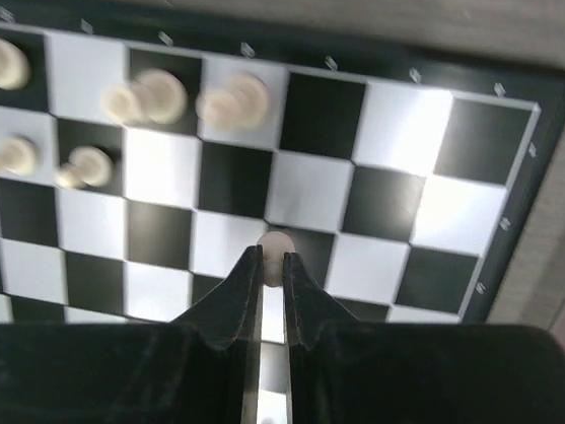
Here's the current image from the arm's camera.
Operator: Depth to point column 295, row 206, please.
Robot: The depth of point column 295, row 206 is 6.7 in.
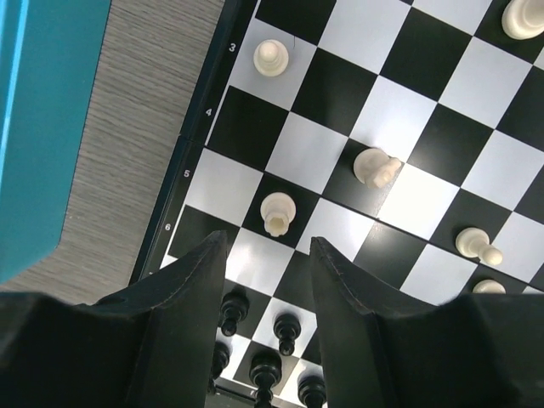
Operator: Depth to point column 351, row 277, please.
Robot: The depth of point column 351, row 277 is 3.7 in.
